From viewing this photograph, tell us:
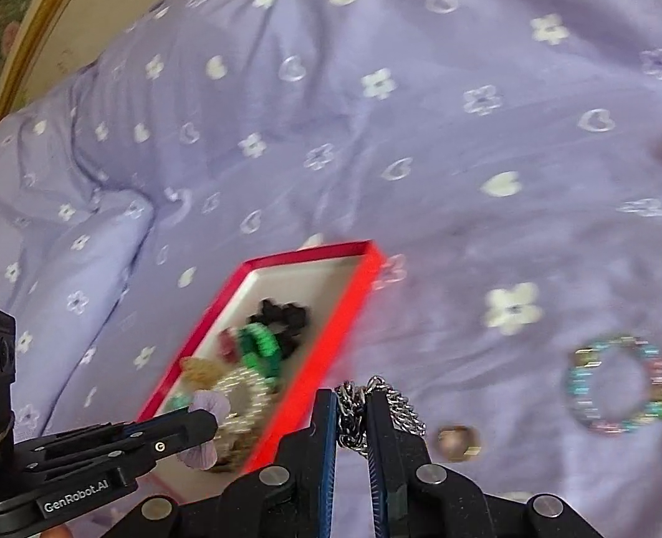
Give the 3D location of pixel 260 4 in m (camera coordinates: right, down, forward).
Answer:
(-0.113, -0.416, 0.488)

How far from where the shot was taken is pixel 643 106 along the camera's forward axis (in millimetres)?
289

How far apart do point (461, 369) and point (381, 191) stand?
26.5cm

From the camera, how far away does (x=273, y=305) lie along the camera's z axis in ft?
1.271

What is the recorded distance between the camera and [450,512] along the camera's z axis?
5.8 centimetres

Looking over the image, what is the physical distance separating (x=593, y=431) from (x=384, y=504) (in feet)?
0.528

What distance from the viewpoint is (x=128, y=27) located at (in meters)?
0.648

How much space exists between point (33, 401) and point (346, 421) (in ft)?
2.351

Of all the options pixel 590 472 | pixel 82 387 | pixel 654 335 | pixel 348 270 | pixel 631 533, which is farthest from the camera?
pixel 82 387

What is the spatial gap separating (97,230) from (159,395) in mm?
511

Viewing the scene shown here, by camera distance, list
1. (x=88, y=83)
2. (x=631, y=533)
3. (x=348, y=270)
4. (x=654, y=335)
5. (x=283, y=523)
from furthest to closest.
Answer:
(x=88, y=83), (x=348, y=270), (x=654, y=335), (x=631, y=533), (x=283, y=523)

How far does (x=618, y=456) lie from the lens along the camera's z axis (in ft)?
0.450

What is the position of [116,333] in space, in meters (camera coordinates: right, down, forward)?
(-0.399, 0.112, 0.624)

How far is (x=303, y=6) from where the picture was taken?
1.554 ft

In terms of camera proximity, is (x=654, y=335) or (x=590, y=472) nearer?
(x=590, y=472)

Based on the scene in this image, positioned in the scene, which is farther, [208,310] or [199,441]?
[208,310]

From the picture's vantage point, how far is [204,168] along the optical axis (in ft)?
2.225

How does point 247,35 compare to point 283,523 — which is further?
point 247,35

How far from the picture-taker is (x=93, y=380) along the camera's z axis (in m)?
0.552

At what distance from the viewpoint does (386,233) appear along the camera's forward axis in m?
0.397

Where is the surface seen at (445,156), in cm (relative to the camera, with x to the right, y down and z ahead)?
(13.0, -13.2, 41.6)

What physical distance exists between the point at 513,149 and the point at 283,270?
302 mm

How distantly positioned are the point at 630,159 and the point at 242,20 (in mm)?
555
